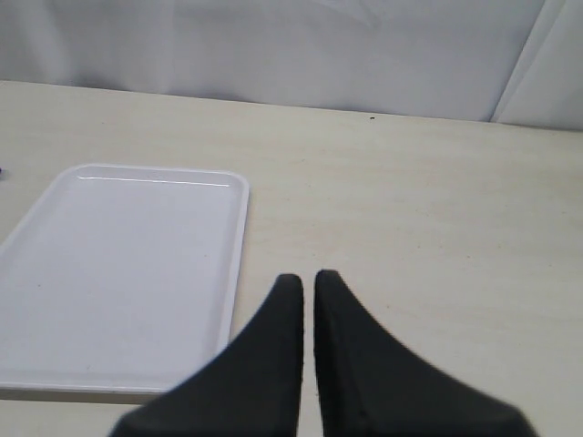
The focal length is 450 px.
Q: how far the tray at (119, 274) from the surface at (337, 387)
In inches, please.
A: approximately 13.3 inches
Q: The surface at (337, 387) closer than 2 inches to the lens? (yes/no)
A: no
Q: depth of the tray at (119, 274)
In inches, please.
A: approximately 14.7 inches
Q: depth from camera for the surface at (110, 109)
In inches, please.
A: approximately 24.9 inches
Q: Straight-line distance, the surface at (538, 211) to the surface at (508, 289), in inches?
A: approximately 5.7 inches
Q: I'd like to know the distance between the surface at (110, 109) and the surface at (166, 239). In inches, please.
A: approximately 12.1 inches
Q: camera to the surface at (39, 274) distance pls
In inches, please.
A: approximately 14.5 inches
